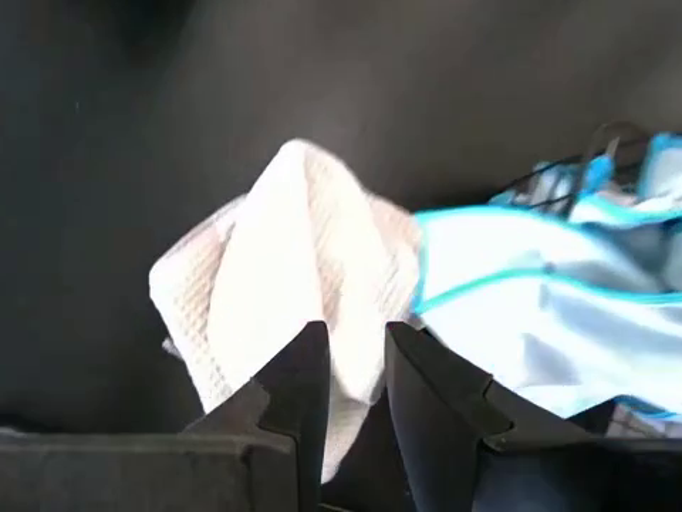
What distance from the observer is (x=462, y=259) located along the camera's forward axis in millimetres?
293

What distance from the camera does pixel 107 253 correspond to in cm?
31.5

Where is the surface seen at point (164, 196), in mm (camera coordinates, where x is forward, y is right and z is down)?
(324, -127, -42)

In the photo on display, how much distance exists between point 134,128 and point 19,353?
0.571 ft

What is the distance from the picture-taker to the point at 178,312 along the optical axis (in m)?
0.298

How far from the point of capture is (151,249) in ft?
1.061

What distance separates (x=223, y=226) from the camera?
317 millimetres

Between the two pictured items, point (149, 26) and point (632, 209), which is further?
point (149, 26)

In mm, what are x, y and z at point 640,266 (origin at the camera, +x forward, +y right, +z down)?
(252, 159, 6)

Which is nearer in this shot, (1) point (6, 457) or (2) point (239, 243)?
(1) point (6, 457)

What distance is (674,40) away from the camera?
1.509 ft

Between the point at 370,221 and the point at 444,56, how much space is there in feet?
0.532

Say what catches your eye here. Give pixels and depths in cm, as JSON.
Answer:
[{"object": "loose white towel", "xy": [286, 270], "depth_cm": 30.0}]

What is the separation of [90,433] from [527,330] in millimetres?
299

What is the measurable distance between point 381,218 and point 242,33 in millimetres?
171

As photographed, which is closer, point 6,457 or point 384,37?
point 6,457

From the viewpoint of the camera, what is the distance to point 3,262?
29.6 cm

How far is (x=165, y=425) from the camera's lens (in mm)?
330
